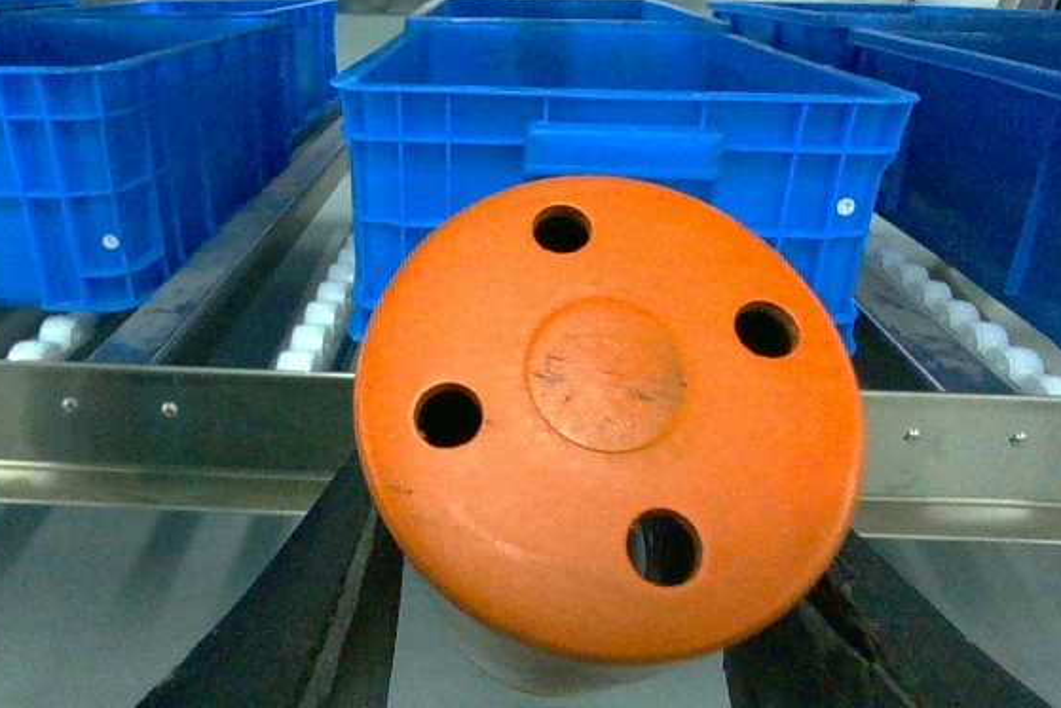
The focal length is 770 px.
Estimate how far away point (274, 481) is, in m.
0.440
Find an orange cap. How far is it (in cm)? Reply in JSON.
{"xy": [610, 405], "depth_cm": 6.4}
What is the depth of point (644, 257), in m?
0.069
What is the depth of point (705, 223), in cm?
7.1
